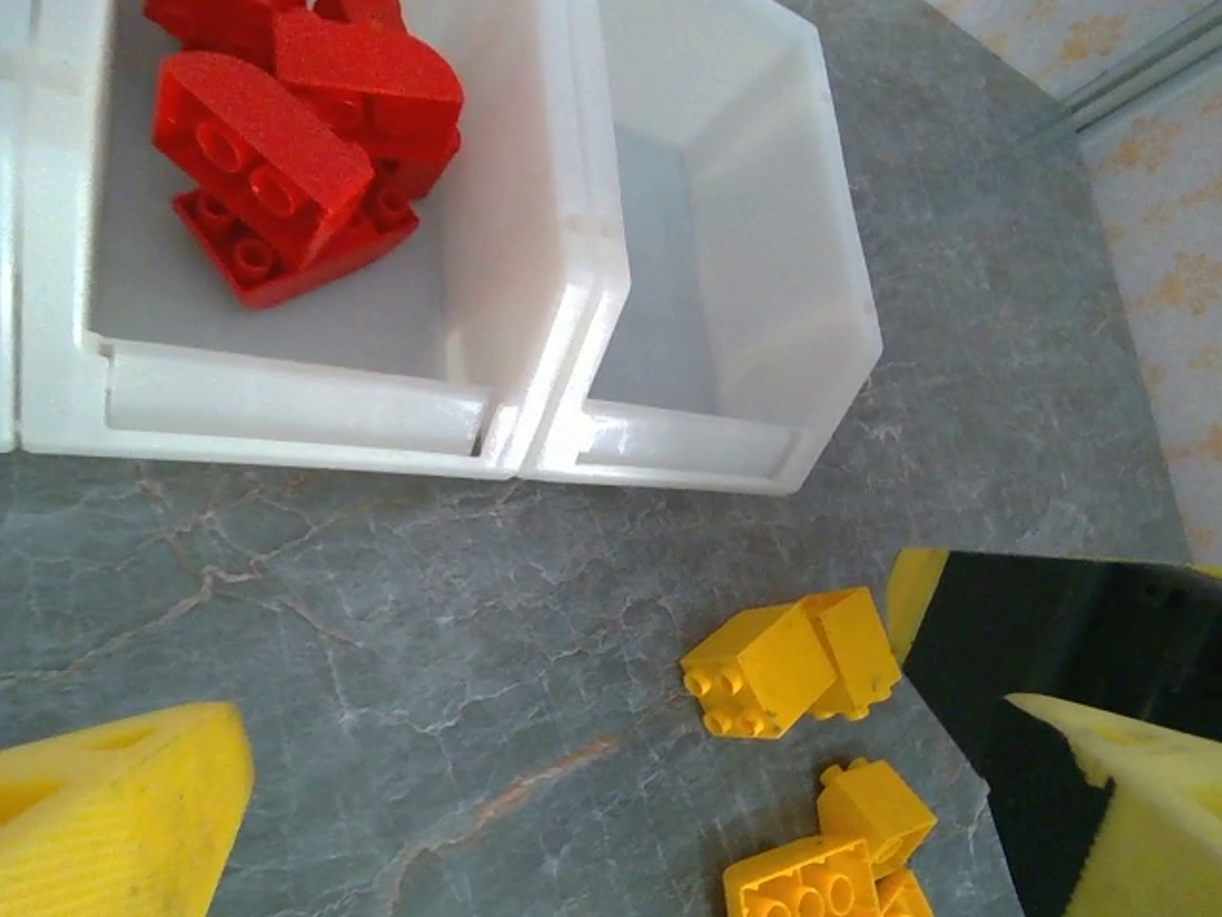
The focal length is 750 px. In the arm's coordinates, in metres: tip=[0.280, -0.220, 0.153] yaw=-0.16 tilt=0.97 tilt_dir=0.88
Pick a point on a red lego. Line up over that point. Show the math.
Red lego: pixel (231, 128)
Where the gripper would land: (311, 735)
Offset right in the image ~ -0.050 m
Offset up in the image ~ 0.140 m
Image right, in the arm's axes = (cos(yaw), sin(yaw)) = (cos(-0.16), sin(-0.16)) = (0.987, -0.159)
Image up, in the arm's axes = (-sin(yaw), cos(yaw)) = (0.159, 0.987)
Move = offset right * image right + offset up * image up = -0.050 * (0.987, -0.159) + 0.140 * (0.159, 0.987) = (-0.027, 0.146) m
New position = tip + move = (0.280, -0.220) + (-0.027, 0.146) = (0.253, -0.074) m
Distance to move = sqrt((-0.027)**2 + 0.146**2) = 0.148 m
Lined up to begin with (within 0.02 m)? 0.148 >= 0.02, so no
